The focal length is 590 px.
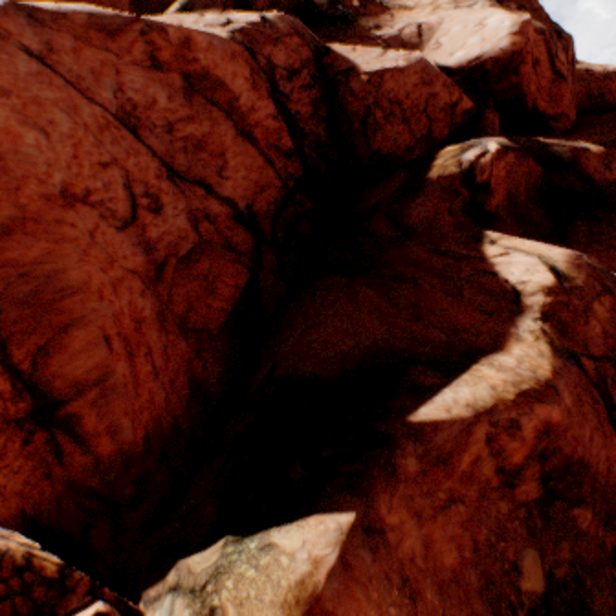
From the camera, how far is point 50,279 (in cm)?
1255

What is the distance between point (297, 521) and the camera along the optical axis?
29.5 feet

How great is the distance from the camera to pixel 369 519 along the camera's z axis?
355 inches

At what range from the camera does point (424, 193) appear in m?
19.7

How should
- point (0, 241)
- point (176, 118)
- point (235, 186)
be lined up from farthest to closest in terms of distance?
point (235, 186) → point (176, 118) → point (0, 241)

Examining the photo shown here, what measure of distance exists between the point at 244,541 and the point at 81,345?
5.51 metres

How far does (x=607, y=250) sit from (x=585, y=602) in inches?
451

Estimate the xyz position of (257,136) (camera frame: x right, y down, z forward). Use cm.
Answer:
(-173, -617, 2090)

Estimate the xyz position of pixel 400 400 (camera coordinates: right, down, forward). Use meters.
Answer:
(1.82, 1.76, 11.26)

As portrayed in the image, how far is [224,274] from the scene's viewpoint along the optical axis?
17.2m

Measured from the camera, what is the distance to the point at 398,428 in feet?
34.0

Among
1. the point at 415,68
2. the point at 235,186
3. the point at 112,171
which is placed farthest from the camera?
the point at 415,68

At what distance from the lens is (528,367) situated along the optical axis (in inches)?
499

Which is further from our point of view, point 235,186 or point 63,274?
point 235,186

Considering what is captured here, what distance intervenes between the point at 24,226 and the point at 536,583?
12451 mm

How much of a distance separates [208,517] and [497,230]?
13555mm

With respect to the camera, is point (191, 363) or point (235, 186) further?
point (235, 186)

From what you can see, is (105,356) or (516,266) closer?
(105,356)

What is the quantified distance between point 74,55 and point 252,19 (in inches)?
357

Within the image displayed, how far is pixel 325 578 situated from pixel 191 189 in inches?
527

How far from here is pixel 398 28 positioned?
27944 mm

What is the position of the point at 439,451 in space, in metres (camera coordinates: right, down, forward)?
(2.41, 2.58, 10.59)

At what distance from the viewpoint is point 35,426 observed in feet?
39.4
